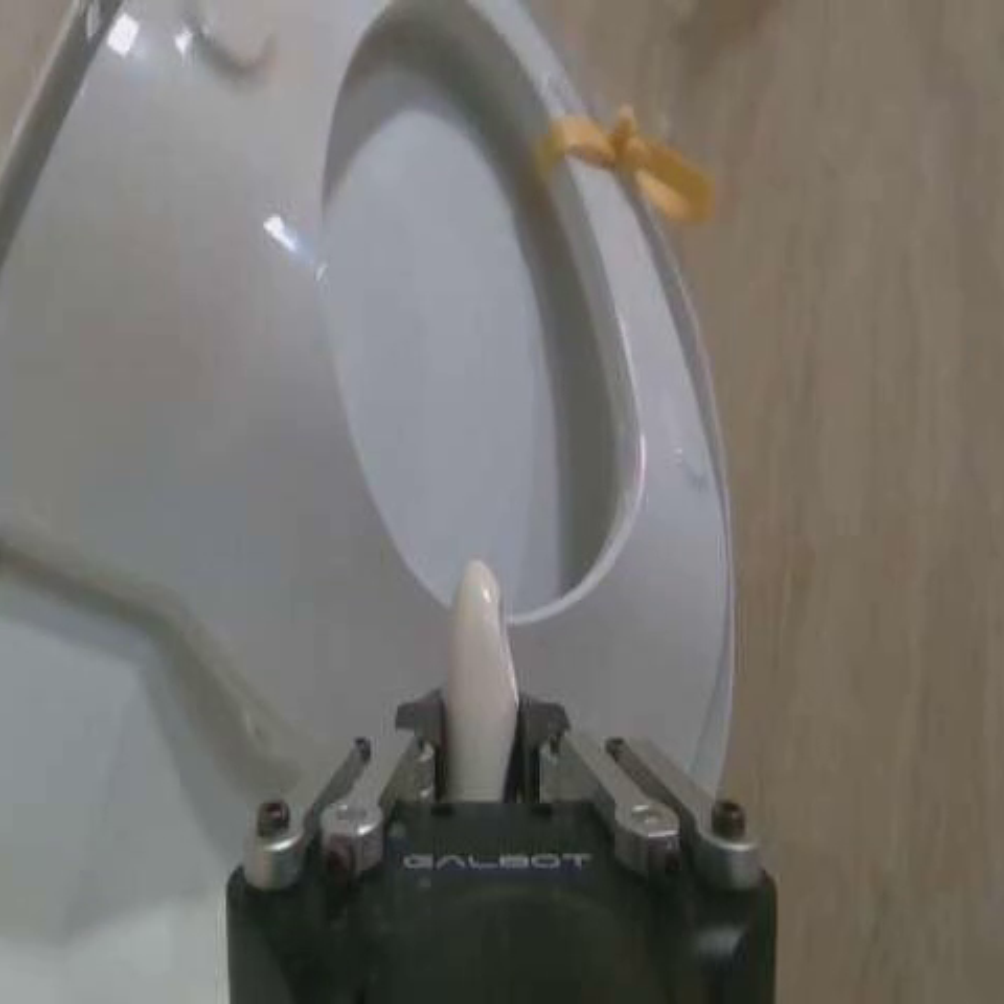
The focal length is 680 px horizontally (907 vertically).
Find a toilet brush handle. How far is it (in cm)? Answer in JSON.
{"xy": [480, 680], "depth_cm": 17.8}
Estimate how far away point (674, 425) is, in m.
0.406
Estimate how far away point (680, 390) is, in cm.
42.5
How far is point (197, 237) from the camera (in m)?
0.225
